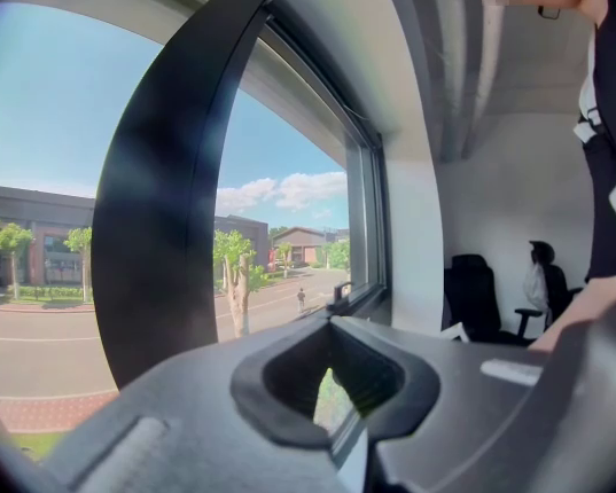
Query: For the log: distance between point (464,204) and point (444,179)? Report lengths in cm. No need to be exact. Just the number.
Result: 31
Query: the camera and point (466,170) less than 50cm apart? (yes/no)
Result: no
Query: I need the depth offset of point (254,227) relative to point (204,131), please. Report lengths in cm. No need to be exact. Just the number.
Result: 29
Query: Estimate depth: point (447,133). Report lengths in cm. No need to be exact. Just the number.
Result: 90
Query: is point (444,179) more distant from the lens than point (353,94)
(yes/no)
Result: yes
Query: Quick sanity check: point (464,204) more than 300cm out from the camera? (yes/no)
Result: no
